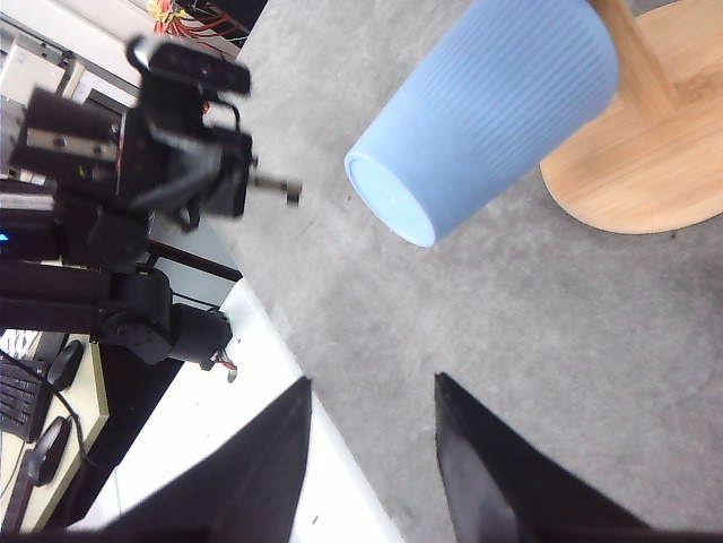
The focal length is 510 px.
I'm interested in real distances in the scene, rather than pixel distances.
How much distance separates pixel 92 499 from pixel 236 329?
1.580ft

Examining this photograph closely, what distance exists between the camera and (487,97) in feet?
0.655

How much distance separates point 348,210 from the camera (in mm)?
506

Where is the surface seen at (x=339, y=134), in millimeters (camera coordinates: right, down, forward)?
(-35, -150, 563)

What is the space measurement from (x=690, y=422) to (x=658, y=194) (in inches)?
4.83

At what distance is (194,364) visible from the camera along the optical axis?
0.634m

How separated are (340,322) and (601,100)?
0.303 m

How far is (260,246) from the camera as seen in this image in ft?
1.992

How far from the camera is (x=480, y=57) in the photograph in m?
0.199

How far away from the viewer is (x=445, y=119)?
20.5 cm

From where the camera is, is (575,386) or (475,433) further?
(575,386)

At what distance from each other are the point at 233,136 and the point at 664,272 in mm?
274

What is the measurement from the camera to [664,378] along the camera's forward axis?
0.267 metres

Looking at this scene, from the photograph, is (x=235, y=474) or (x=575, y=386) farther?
(x=575, y=386)

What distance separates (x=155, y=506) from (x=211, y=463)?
1.3 centimetres

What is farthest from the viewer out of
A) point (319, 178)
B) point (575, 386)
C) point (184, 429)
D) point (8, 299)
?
point (184, 429)

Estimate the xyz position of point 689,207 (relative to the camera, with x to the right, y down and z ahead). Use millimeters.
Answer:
(170, -33, 275)

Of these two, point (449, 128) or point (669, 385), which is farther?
point (669, 385)

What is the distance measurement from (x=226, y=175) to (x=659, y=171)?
0.264 m

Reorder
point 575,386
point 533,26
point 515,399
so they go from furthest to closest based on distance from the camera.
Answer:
point 515,399
point 575,386
point 533,26

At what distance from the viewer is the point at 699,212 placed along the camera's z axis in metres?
0.273

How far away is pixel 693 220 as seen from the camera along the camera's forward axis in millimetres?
275

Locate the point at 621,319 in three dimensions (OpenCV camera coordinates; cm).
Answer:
(14.2, 2.8, 29.1)
